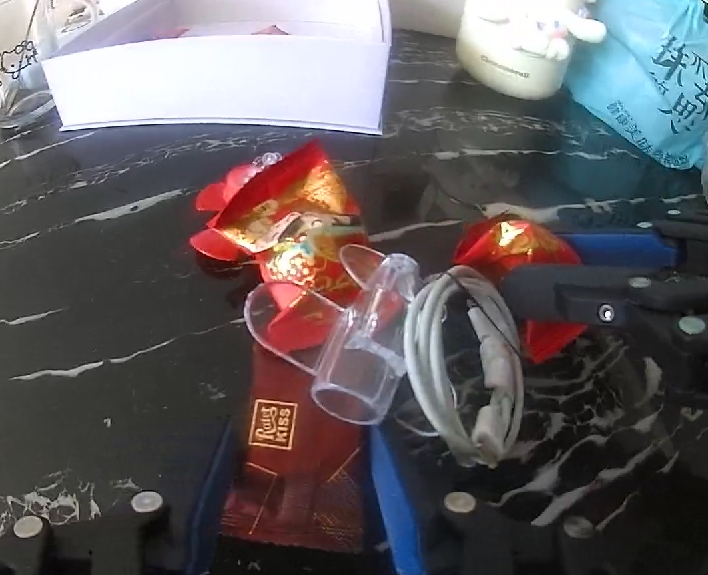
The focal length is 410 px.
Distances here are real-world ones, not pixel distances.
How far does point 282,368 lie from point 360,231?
5.8 cm

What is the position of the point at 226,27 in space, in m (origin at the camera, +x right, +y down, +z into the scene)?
(-0.119, -0.266, 0.338)

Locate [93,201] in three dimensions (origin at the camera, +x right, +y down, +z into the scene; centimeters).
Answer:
(-13.3, -4.7, 17.8)

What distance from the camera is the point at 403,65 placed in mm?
306

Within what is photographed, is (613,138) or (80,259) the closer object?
(80,259)

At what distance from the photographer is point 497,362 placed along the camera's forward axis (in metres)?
0.116

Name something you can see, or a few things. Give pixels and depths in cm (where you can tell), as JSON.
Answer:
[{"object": "coiled white cable", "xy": [465, 366]}, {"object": "dark red sachet", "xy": [298, 459], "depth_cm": 10.4}]

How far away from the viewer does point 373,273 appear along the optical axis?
13.3 cm

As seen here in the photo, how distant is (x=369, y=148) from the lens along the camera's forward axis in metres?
0.221

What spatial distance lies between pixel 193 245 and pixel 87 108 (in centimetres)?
15.6

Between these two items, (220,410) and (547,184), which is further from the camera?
(547,184)

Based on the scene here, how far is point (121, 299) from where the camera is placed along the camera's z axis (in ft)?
0.478

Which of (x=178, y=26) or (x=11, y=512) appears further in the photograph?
(x=178, y=26)

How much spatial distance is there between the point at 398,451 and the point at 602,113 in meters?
0.361

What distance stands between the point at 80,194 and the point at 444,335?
19.6 cm

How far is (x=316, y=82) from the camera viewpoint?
205 millimetres

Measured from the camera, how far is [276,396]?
11.3cm

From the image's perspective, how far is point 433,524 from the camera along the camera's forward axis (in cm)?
6.9
